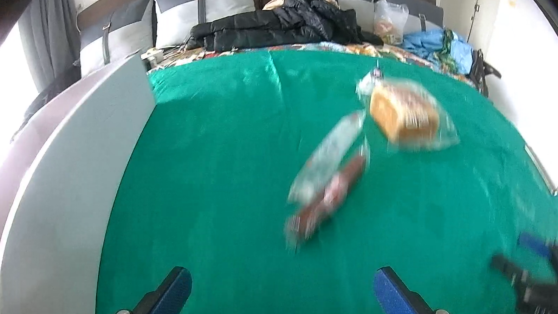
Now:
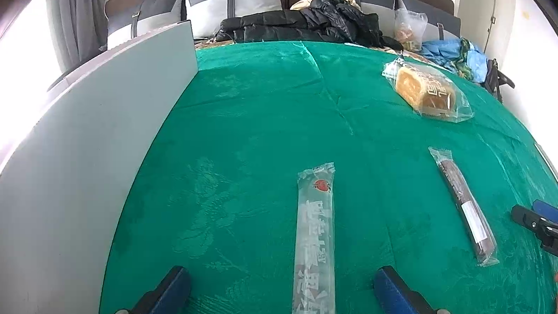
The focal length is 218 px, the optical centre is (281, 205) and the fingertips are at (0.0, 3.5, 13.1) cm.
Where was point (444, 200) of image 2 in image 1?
[419, 254]
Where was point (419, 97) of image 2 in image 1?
[396, 128]
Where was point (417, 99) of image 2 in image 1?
[393, 131]
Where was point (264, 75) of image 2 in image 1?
[223, 107]
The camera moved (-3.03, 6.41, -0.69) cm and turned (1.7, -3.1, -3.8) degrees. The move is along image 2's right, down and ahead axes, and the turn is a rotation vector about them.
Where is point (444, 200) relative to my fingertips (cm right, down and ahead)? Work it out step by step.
In image 1: (419, 254)
Lens distortion: too large to triangulate
Depth ≈ 14.3 cm
Right of the camera ≈ 13.5 cm
Down from the camera ≈ -0.4 cm
From the fingertips = (right, down, depth) − fingertips = (13.5, -0.4, 14.3) − (0.0, 3.5, 13.1) = (13.5, -3.9, 1.2) cm
Between the fingers? no
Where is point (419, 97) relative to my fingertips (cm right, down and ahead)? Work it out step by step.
In image 1: (396, 128)
Lens distortion: too large to triangulate
Depth ≈ 20.7 cm
Right of the camera ≈ 17.4 cm
Down from the camera ≈ -13.6 cm
From the fingertips = (right, down, depth) − fingertips = (17.4, -13.6, 20.7) − (0.0, 3.5, 13.1) = (17.4, -17.1, 7.6) cm
Between the fingers? no
